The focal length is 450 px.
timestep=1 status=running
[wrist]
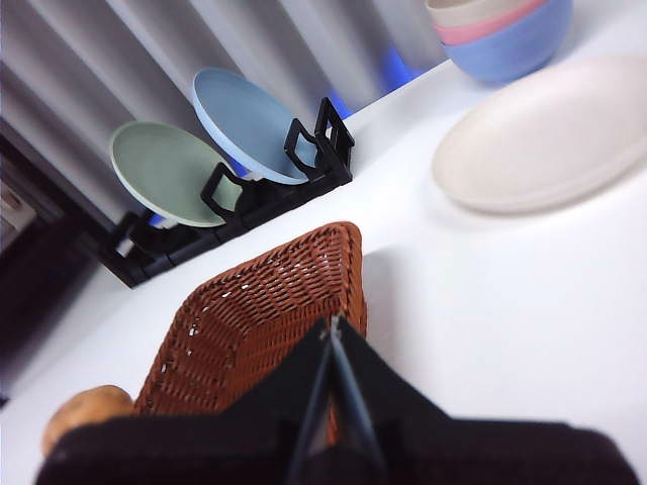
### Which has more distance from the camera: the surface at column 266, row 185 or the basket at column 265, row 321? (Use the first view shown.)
surface at column 266, row 185

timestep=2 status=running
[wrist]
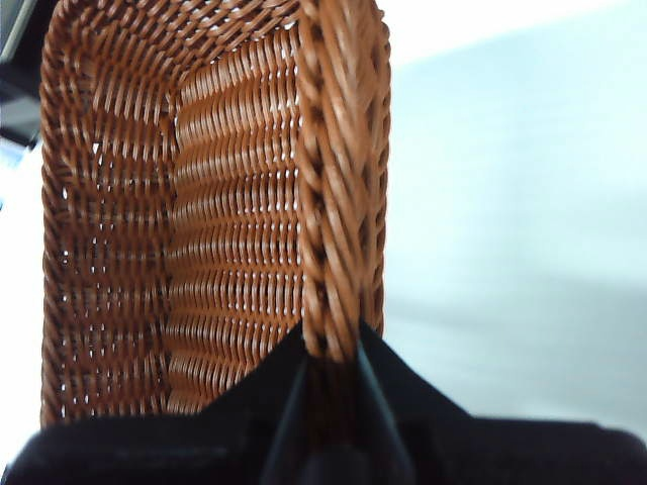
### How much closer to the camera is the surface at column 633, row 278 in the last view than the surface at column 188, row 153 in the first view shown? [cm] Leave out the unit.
51.4

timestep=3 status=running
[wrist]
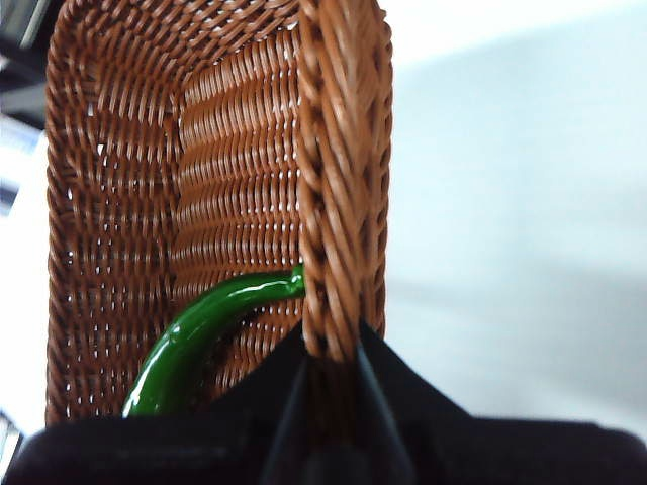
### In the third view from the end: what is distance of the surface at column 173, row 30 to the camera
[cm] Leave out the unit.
75.0

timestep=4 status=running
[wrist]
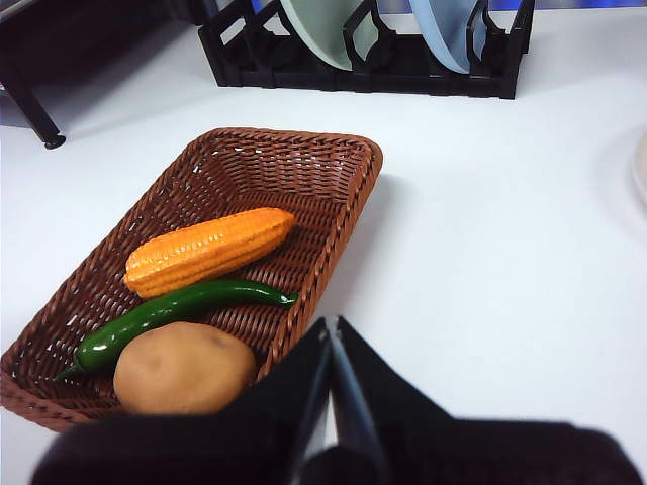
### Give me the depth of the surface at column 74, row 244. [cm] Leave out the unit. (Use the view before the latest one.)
22.5

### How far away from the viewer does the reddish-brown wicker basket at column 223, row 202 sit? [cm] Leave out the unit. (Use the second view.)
22.6

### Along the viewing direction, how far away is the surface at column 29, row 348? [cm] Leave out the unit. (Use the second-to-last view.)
63.8

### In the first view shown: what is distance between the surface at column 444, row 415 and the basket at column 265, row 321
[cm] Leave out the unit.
37.4

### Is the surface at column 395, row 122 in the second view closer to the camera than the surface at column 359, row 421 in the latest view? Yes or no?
no

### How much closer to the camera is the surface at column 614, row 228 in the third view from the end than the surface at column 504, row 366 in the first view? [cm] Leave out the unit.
4.7

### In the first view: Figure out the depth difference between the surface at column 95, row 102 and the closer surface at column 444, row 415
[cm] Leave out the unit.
78.7

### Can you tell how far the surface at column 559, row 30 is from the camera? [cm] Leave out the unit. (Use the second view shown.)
30.2

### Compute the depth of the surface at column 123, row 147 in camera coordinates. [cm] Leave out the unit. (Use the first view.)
64.5

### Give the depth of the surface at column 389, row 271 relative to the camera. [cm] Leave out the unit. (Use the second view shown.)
31.7

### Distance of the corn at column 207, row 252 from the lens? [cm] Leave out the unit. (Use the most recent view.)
35.1

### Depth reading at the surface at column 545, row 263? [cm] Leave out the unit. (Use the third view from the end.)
25.9

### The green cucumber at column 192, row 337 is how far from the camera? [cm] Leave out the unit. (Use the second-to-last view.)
18.4

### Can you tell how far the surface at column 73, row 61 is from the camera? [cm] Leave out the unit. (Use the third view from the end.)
22.8

